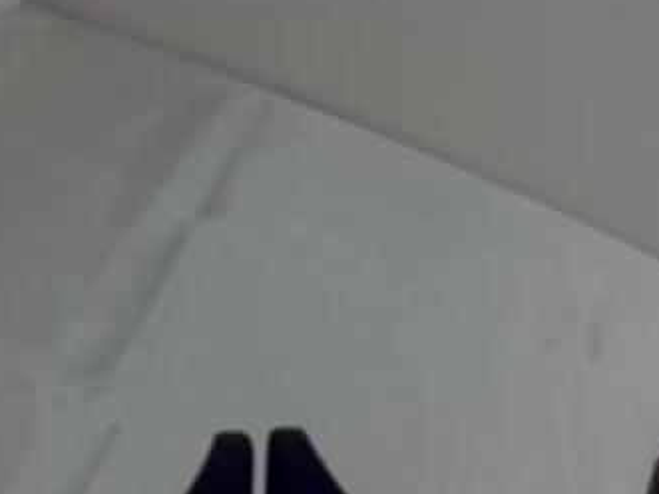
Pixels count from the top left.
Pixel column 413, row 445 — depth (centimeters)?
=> Estimated at 40cm.
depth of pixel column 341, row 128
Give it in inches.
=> Roughly 26in.
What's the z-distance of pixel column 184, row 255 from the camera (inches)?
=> I'd estimate 18in.
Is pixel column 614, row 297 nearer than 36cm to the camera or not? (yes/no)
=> No
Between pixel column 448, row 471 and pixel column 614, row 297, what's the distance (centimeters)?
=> Around 29cm, point to point.
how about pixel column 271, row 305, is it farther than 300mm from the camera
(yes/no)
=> Yes
